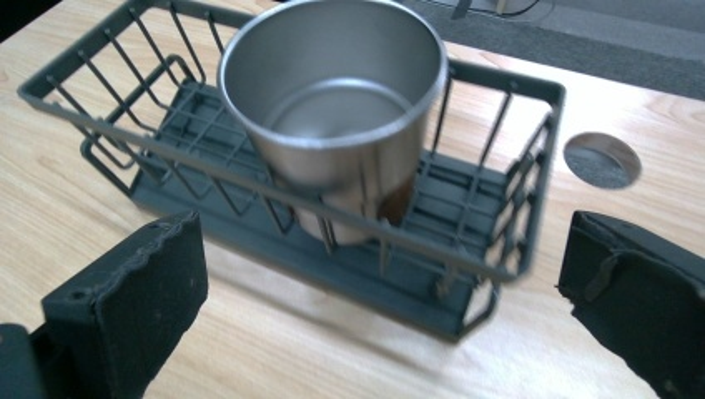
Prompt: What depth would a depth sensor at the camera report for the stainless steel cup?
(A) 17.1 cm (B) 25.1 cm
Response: A

